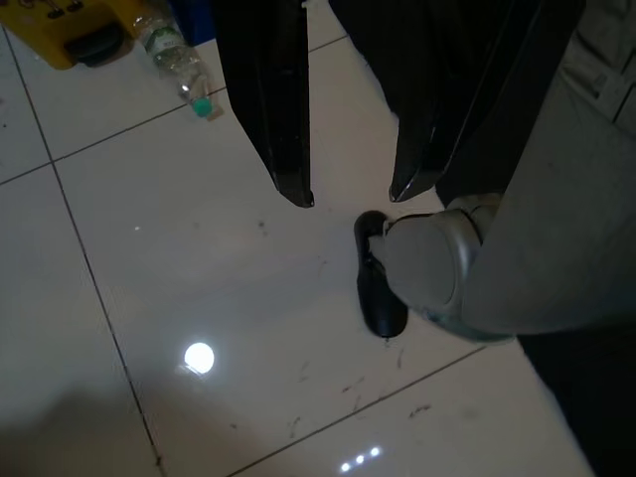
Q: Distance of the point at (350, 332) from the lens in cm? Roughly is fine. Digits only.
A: 62
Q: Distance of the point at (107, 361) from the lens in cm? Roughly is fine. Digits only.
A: 60
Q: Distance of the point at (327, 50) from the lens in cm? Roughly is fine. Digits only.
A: 69
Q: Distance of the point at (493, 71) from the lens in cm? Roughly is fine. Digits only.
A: 6
